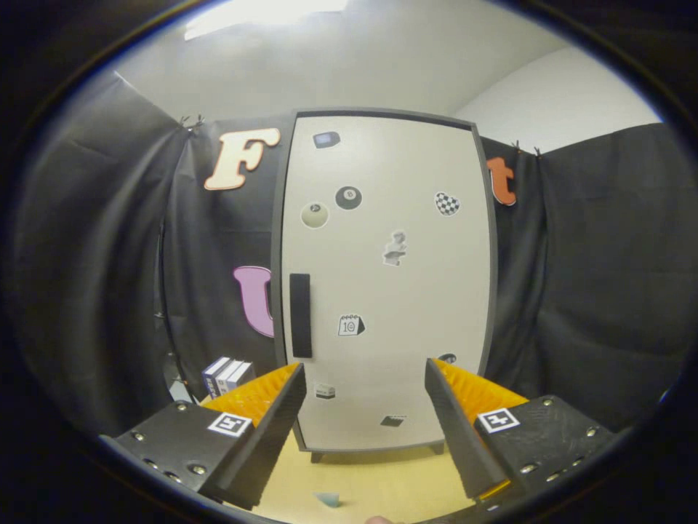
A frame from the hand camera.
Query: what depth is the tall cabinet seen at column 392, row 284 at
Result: ~35.1 cm
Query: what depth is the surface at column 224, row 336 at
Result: ~84.2 cm
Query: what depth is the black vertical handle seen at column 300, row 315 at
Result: ~33.4 cm
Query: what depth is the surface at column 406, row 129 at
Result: ~35.3 cm
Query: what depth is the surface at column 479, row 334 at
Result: ~35.5 cm
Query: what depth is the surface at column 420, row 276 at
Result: ~35.3 cm
